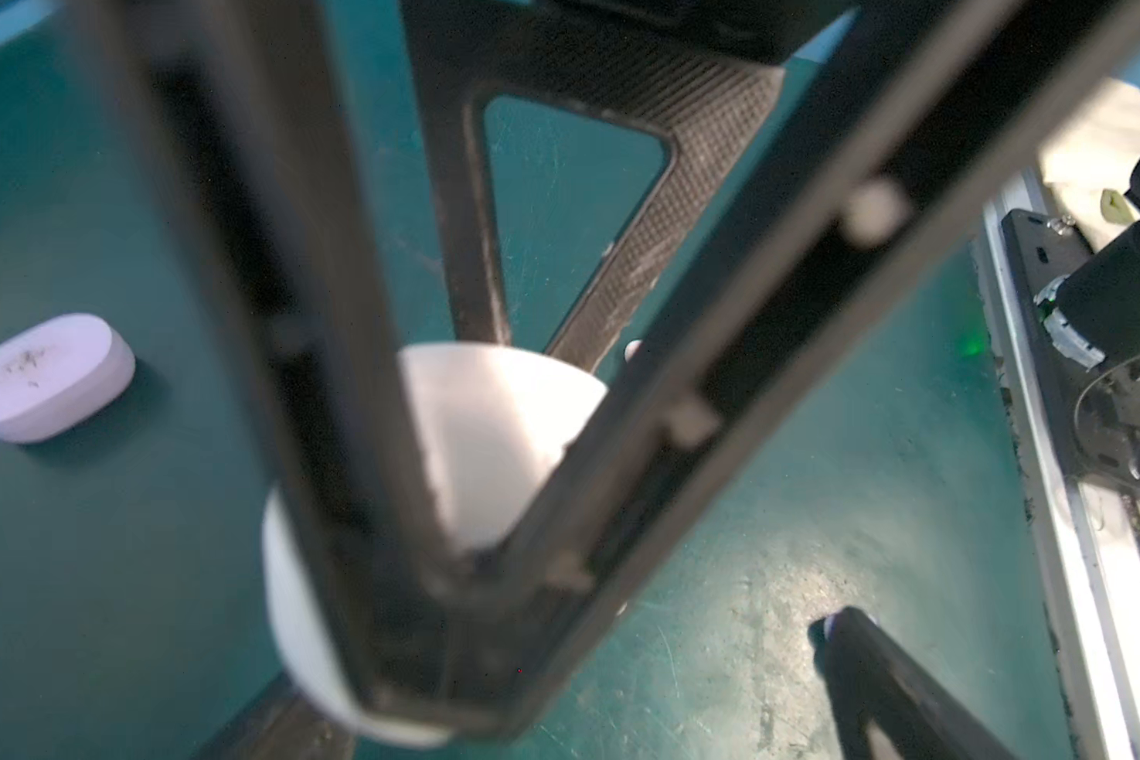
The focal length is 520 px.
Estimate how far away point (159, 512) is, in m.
0.22
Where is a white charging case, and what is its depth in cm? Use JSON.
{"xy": [36, 384], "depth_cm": 21.9}
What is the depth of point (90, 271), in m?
0.28
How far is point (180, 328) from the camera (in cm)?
27.0
